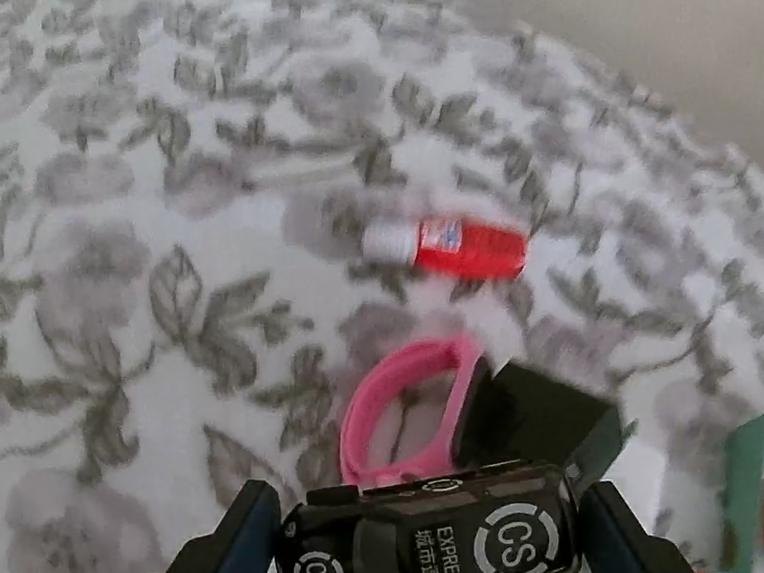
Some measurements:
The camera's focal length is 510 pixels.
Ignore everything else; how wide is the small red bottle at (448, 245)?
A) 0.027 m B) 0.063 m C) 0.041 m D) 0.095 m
A
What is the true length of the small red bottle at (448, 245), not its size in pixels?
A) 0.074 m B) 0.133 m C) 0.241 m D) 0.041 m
A
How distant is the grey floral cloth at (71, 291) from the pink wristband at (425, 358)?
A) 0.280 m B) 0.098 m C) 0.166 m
C
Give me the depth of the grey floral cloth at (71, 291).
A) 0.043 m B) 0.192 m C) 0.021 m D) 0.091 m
B
